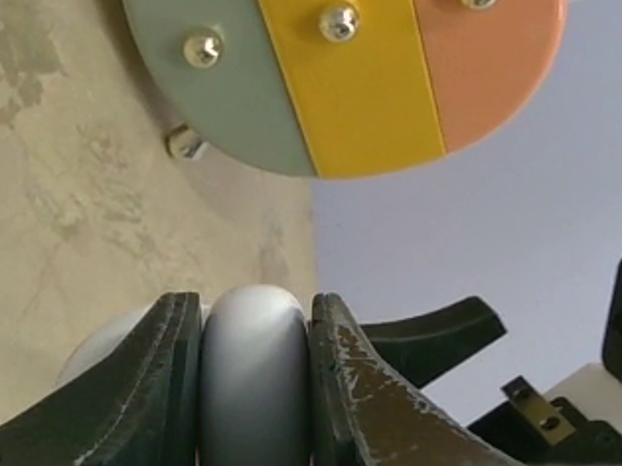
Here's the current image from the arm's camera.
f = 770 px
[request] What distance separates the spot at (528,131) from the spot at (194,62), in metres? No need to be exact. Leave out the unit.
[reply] 0.51
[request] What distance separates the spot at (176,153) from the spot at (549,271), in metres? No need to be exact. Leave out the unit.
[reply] 0.45
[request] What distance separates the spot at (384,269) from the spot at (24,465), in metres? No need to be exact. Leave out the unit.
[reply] 0.77
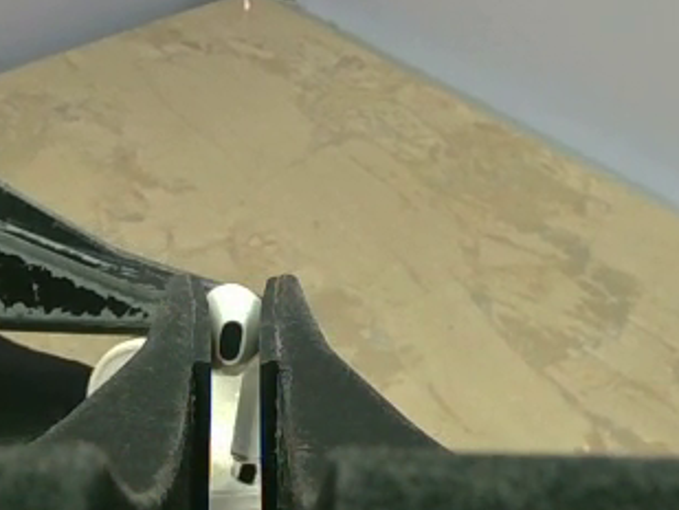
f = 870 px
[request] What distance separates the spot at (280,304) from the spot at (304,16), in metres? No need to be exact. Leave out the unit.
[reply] 0.65
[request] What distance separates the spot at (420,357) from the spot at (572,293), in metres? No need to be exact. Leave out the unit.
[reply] 0.11
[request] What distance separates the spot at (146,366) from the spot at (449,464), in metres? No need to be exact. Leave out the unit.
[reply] 0.07
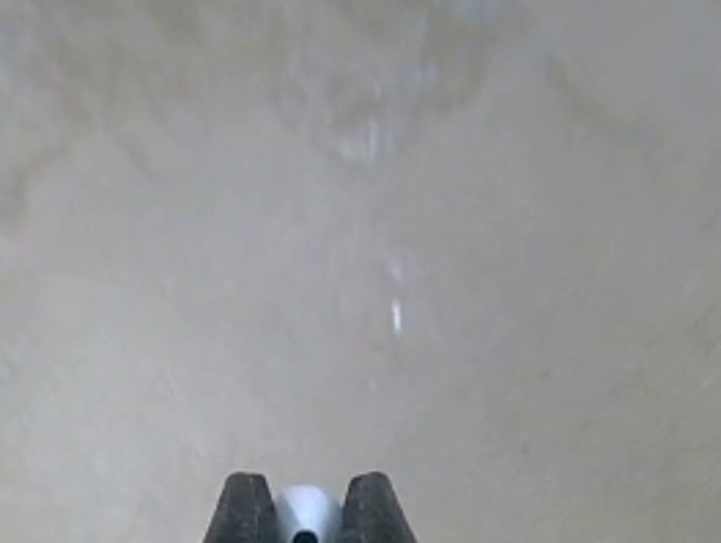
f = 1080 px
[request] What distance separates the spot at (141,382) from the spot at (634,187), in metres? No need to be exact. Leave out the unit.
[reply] 0.16
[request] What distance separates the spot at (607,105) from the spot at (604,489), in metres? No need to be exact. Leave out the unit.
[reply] 0.12
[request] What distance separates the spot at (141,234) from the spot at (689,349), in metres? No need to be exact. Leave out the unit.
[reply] 0.17
